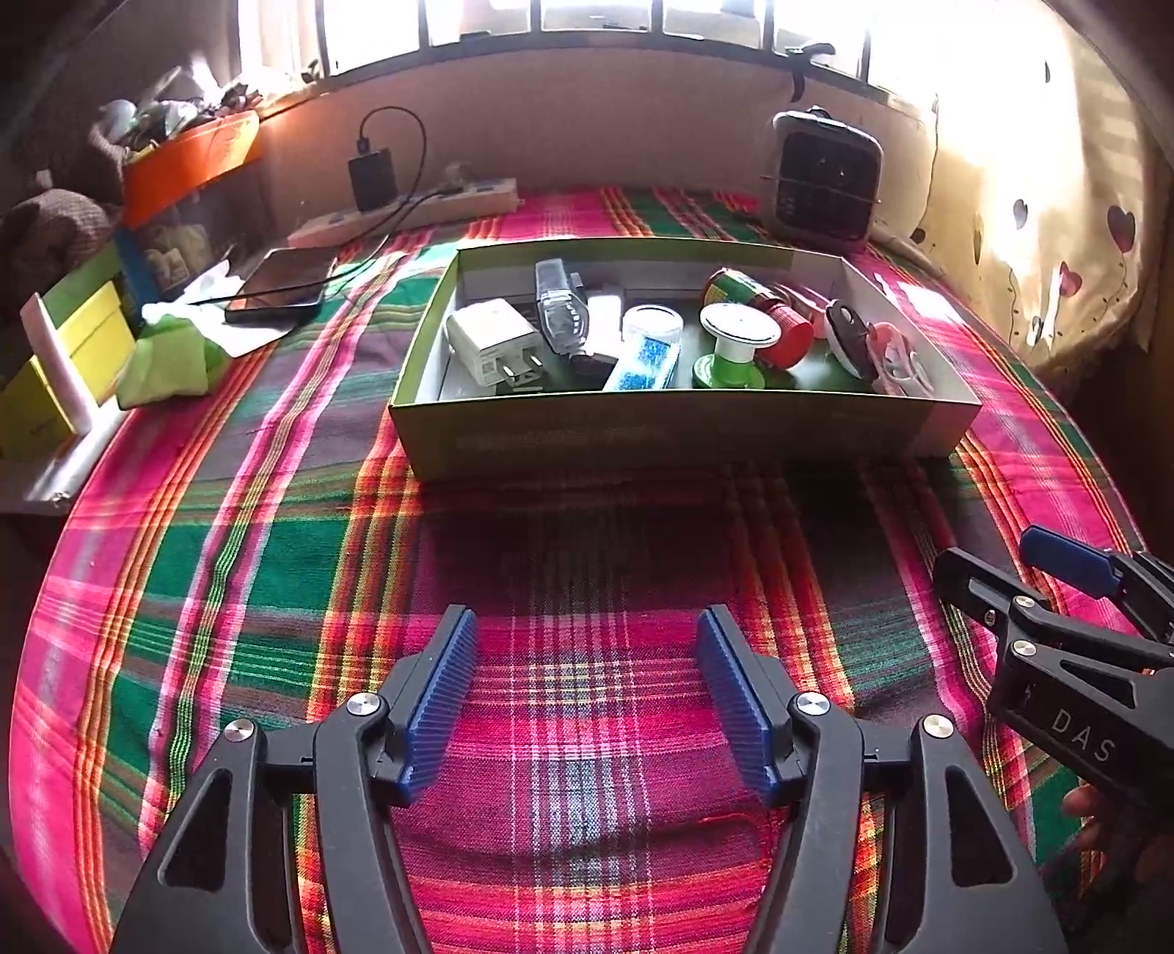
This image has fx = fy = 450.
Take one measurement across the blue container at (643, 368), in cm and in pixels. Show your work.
Real span ≈ 2.4 cm
Edges: (623, 345), (677, 361)
Span in the image = √((677 - 623)² + (361 - 345)²) = 56 px
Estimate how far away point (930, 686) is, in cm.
10.5
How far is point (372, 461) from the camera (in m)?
0.166
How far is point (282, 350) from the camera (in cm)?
23.2
